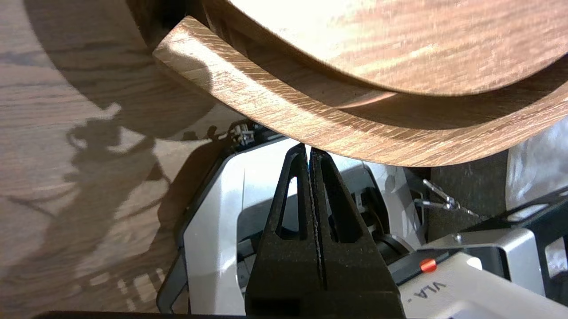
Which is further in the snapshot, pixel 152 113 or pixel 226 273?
pixel 152 113

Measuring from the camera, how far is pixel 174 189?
2.306 ft

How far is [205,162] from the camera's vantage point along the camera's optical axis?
2.347 ft

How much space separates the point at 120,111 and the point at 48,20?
21.1 cm

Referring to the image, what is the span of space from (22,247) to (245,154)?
22.59 inches

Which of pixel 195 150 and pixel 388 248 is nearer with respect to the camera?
pixel 388 248

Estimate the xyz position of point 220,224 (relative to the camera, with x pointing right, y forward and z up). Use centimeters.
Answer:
(-10.7, 48.2, -10.5)

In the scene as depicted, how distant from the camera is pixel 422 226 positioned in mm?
691

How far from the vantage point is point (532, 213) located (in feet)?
1.280

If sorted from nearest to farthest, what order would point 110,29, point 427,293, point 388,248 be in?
point 427,293
point 388,248
point 110,29

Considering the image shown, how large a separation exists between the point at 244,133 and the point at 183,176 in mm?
271

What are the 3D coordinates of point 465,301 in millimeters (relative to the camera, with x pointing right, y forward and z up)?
(179, 284, -139)

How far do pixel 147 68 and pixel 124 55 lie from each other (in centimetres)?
5.2

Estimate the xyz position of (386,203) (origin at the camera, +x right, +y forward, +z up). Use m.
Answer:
(0.218, 0.623, -0.090)

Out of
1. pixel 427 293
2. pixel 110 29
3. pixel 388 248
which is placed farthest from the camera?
pixel 110 29

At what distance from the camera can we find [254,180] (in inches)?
18.93

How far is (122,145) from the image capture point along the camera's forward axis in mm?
643

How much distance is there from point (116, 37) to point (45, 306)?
0.635 metres

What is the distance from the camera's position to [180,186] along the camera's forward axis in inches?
27.78

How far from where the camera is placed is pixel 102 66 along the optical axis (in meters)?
0.607

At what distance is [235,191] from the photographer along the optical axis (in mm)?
474

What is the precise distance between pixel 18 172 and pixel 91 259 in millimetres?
244

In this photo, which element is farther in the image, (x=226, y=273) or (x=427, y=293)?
(x=226, y=273)
